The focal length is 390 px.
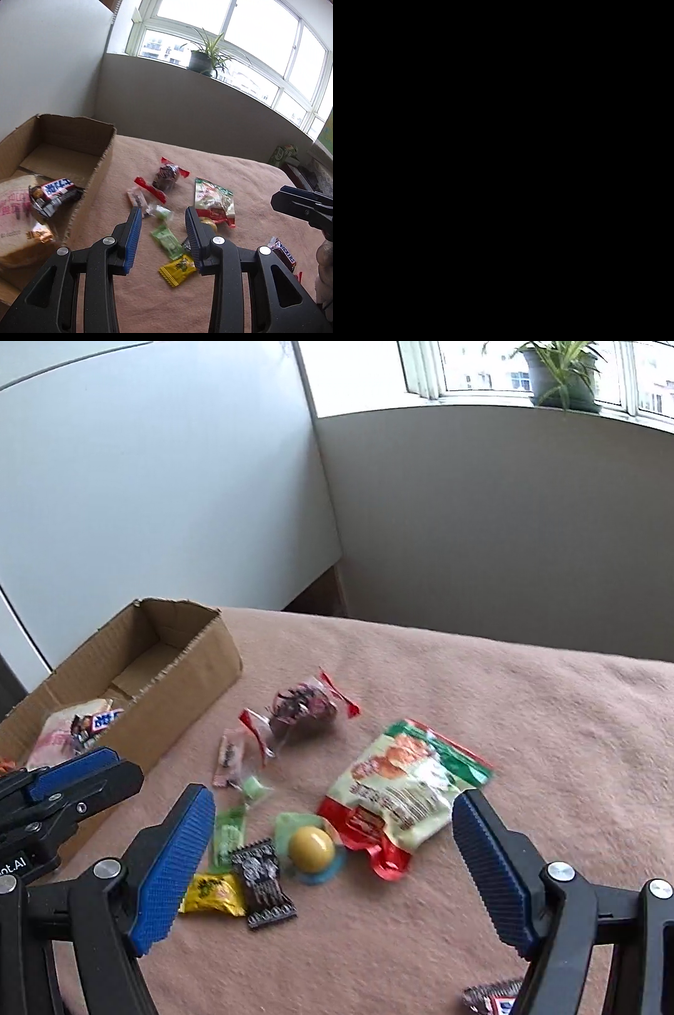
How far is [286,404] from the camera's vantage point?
0.57 m

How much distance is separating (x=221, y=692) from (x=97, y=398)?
1.308 ft

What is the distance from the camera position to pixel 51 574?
336 millimetres

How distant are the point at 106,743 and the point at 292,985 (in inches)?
7.82

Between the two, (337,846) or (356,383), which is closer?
(337,846)

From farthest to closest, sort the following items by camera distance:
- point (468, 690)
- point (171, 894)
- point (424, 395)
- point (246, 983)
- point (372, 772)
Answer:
point (424, 395) → point (468, 690) → point (372, 772) → point (246, 983) → point (171, 894)

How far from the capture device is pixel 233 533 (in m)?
0.56

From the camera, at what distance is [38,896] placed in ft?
0.19

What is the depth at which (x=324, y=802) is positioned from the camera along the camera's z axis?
0.23m

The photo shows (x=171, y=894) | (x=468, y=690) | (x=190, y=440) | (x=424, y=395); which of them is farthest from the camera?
(x=424, y=395)

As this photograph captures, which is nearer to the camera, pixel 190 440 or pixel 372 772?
pixel 372 772

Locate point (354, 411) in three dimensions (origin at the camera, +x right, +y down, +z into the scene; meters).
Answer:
(0.034, -0.494, 0.593)

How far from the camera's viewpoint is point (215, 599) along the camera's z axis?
1.854ft

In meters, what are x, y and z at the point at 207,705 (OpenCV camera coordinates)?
(-0.111, 0.023, 0.317)

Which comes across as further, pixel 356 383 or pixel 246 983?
pixel 356 383

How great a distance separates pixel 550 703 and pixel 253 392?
0.63m

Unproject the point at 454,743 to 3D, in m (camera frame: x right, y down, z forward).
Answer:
(0.076, 0.042, 0.241)

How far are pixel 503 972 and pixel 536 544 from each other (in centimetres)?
64.3

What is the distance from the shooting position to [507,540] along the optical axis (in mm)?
611

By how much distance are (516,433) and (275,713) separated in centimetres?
57.2

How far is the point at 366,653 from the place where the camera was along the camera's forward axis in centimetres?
33.1

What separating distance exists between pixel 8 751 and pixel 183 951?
29.0cm

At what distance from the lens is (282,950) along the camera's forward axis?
0.17m
